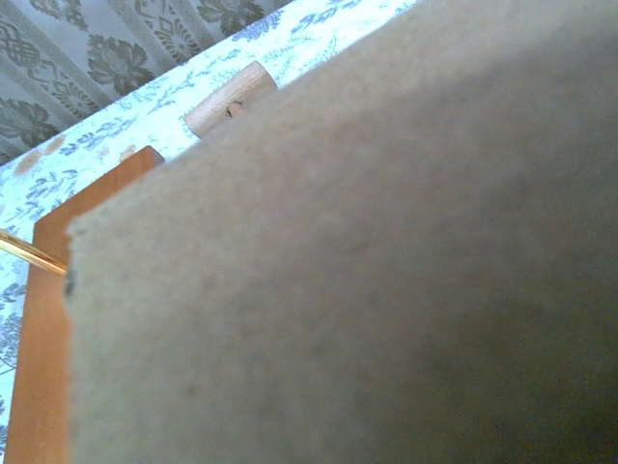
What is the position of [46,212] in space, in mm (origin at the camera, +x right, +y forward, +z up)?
(-251, 351, 19)

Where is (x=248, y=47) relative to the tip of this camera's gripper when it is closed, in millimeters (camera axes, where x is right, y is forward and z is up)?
(-62, 262, 210)

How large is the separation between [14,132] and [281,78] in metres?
0.357

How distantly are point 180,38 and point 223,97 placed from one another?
0.172 m

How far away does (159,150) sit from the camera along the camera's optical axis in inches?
12.84

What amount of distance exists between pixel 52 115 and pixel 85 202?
220mm

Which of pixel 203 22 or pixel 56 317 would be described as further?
pixel 203 22

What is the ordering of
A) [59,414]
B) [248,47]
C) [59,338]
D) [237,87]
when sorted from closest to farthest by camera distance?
[59,414] < [59,338] < [237,87] < [248,47]

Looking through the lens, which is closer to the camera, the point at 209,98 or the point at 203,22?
the point at 209,98

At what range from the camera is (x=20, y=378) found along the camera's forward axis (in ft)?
0.732

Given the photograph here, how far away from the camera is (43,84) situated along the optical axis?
407 mm

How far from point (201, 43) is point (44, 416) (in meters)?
0.364

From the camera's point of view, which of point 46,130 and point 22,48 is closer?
point 22,48

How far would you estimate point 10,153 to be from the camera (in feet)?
1.519

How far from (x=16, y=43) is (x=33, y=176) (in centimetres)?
13.1

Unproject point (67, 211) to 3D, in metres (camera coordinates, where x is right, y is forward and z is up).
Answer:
(-0.197, 0.300, 0.017)

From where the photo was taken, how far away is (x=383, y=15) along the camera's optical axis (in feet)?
0.970

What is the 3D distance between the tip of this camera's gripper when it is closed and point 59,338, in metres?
0.207

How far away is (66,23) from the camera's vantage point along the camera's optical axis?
1.199 feet

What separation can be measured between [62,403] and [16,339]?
10.9 centimetres

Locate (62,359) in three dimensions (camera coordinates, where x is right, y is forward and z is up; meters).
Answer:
(-0.146, 0.217, -0.074)

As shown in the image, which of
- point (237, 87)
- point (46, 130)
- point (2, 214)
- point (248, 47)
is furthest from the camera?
point (46, 130)

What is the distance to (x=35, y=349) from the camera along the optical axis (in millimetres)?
231

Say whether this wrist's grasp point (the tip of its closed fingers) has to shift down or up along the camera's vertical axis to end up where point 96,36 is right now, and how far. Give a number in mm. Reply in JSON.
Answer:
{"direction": "up", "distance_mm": 234}

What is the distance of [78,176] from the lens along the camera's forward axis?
362mm

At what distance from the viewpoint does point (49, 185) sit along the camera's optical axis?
377mm
